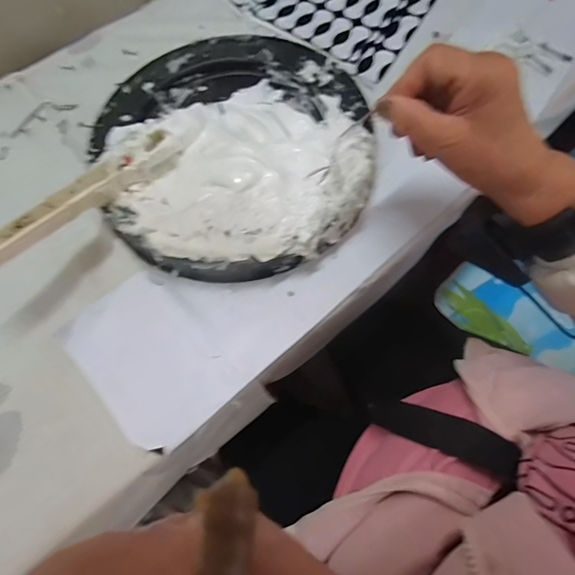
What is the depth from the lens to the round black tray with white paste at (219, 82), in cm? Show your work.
Opposite edges: (100, 112), (366, 112)
Physical size parallel to the image plane ≈ 26.8 cm
Apparent size = 366 − 100 = 266 px
Focal length ≈ 360 px
Distance = focal length × physical size ÷ apparent size = 360 × 26.8 ÷ 266 = 36.3 cm
